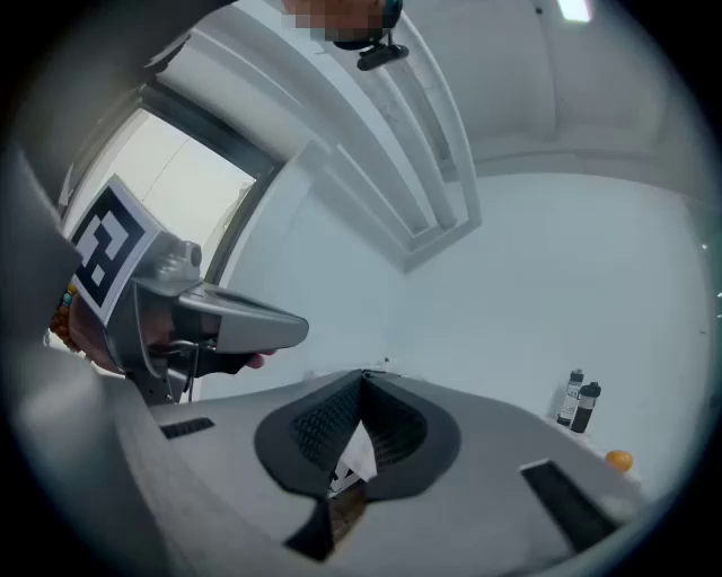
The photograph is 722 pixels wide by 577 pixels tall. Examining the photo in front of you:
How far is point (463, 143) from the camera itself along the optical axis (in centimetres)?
58.6

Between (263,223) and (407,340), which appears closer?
(263,223)

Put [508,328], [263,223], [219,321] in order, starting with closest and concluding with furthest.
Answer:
[219,321] < [263,223] < [508,328]

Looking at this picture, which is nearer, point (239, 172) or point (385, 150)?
point (239, 172)

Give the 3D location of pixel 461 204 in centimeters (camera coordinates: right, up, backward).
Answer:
(80.2, 65.8, -118.1)

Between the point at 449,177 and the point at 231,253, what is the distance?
1864mm

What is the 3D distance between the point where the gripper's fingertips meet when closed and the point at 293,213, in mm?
622

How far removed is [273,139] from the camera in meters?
0.55

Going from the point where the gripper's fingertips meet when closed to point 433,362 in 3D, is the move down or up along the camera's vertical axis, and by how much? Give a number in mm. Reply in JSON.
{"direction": "down", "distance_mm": 416}

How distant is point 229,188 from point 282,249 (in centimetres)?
41.2

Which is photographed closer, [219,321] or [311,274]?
[219,321]

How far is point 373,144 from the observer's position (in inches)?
30.74

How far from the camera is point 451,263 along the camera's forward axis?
1094mm

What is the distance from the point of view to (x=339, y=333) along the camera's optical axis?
0.83 metres

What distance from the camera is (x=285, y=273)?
616 mm

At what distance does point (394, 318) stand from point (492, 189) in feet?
4.23

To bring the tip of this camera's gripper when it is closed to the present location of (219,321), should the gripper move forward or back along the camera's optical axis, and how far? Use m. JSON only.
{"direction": "back", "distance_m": 0.021}

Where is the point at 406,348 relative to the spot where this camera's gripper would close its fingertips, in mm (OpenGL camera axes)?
(303, -370, -975)

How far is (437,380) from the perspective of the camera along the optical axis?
890 mm

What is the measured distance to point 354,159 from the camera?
86.8 centimetres

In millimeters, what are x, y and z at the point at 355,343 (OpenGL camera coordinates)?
(-37, -322, -924)

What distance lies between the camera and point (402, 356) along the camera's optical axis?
1078 mm

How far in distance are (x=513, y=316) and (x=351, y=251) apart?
97.0cm

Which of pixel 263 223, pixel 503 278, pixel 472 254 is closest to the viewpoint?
pixel 263 223

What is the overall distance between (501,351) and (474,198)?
0.90 metres

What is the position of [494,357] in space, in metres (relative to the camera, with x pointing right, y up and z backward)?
(0.719, -0.392, -0.747)

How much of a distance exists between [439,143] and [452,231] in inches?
54.38
